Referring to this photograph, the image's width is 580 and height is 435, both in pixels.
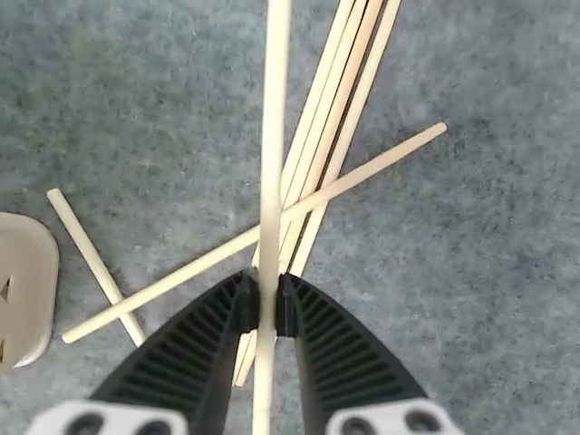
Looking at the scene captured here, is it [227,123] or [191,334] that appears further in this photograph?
[227,123]

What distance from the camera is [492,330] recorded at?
0.685ft

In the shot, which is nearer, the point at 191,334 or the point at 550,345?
the point at 191,334

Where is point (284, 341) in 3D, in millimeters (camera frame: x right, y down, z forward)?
(-1, 64, 208)

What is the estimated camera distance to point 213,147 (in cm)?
19.7

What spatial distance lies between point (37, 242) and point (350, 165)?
15.1 centimetres

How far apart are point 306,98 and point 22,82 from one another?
0.133m

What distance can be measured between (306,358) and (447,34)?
0.167 metres

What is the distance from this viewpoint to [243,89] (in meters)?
0.194

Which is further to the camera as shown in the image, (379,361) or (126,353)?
(126,353)

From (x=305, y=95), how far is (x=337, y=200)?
0.052 meters

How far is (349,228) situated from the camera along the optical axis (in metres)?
0.202

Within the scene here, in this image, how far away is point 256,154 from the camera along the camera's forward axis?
0.198 meters

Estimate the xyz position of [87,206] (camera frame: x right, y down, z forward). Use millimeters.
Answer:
(-96, -4, 199)

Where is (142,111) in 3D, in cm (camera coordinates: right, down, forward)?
(-6.7, -4.8, 19.5)

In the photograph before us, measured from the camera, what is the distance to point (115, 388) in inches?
3.19

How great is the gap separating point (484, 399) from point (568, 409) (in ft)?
0.154

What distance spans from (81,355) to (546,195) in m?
0.243

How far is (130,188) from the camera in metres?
0.199

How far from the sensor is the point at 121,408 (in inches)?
2.95

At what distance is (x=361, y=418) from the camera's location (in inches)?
2.95
